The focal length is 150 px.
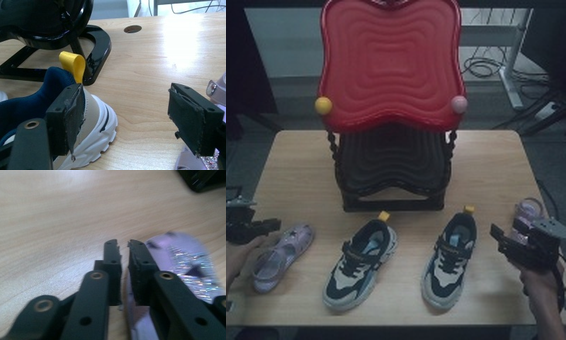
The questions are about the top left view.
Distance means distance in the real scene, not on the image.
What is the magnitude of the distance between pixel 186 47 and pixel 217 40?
65 millimetres

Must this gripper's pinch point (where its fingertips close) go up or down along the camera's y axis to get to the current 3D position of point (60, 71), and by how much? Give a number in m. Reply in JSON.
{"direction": "up", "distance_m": 0.021}

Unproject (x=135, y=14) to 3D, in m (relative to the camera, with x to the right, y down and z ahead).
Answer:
(0.284, -0.896, 1.948)

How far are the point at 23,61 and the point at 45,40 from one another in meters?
0.226

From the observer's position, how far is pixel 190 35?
349 millimetres

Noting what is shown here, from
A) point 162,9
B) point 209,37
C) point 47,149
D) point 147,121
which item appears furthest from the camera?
point 162,9

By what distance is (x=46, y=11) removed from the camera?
257 millimetres

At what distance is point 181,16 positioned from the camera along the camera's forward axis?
16.72 inches

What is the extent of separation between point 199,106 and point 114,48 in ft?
1.016

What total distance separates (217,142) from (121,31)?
15.60 inches

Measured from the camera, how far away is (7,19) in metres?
0.283

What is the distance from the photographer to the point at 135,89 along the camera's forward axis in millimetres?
257

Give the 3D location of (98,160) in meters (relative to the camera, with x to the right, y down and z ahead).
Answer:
(-0.017, 0.090, 0.184)

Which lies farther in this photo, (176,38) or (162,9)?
(162,9)

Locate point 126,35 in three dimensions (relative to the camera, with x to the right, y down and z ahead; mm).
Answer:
(34, -129, 401)

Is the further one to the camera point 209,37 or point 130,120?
point 209,37

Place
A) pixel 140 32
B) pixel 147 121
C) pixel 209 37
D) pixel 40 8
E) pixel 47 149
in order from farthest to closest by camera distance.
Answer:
1. pixel 140 32
2. pixel 209 37
3. pixel 40 8
4. pixel 147 121
5. pixel 47 149

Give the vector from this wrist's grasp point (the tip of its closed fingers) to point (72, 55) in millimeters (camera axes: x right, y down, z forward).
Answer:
(-48, -37, 35)

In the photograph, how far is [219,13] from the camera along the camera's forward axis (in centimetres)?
40.1

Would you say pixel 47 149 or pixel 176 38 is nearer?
pixel 47 149

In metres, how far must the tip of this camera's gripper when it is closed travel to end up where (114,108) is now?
0.128

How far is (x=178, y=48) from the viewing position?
0.320 metres

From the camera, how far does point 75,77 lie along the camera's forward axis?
0.153 meters

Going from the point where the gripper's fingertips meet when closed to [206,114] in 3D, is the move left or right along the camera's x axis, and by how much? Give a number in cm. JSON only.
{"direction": "right", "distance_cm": 3.3}

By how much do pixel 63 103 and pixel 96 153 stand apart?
125mm

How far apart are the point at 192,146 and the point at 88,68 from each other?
0.221 metres

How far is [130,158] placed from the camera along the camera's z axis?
179 mm
